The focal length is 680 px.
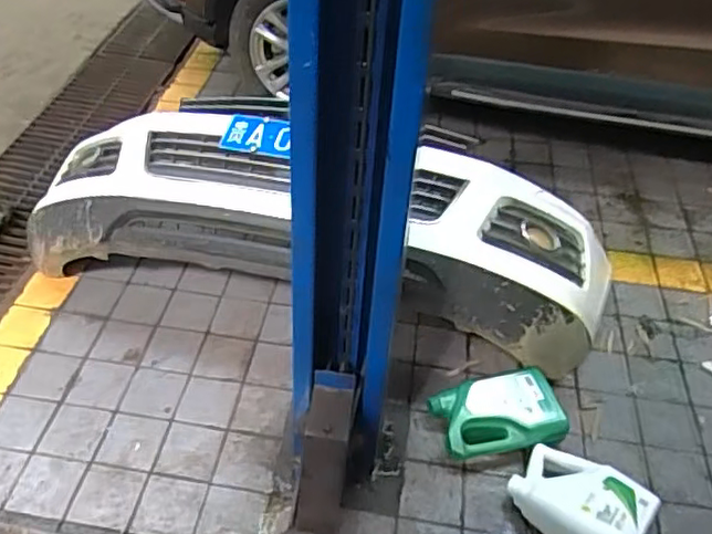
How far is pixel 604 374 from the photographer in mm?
1738

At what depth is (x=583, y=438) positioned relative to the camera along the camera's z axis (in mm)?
1629

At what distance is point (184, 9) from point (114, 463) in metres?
1.713

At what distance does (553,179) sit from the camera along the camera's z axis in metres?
2.220

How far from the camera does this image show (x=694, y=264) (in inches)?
72.82

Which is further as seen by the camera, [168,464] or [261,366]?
[261,366]

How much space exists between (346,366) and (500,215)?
0.512 meters

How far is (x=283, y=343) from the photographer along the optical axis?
1.977 meters

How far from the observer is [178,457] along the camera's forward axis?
1.733 meters

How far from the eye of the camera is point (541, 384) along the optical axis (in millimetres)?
1668

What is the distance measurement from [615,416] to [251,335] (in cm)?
99.9

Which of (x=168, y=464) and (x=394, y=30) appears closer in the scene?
(x=394, y=30)

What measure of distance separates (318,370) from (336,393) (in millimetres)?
61

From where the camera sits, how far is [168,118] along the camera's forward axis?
1.947m

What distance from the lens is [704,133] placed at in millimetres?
1875

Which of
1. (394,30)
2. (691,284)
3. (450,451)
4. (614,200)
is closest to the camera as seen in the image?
(394,30)

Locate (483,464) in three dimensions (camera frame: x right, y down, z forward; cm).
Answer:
(29.8, 46.2, 163.4)

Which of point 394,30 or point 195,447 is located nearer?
point 394,30

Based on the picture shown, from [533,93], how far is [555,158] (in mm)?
253

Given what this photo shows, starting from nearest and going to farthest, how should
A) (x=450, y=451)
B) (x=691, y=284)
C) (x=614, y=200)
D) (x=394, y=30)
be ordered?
(x=394, y=30) < (x=450, y=451) < (x=691, y=284) < (x=614, y=200)

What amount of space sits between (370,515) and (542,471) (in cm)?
40.1

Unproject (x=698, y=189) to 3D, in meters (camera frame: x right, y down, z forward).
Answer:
(0.991, -0.227, 2.001)

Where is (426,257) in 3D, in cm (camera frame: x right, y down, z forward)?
(16.1, -2.4, 157.8)
